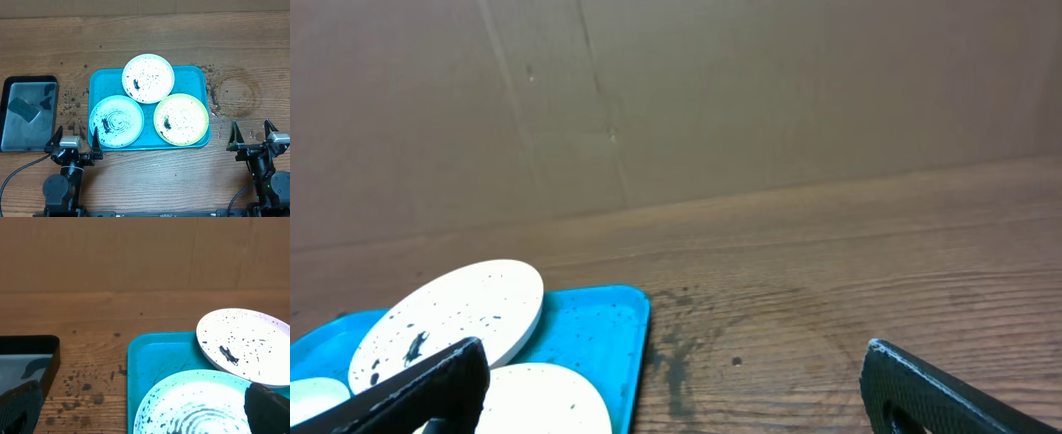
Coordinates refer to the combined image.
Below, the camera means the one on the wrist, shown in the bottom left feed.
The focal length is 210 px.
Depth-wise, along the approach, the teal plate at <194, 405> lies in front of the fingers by 12.5 cm.
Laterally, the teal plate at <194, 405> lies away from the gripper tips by 6.8 cm to the right.
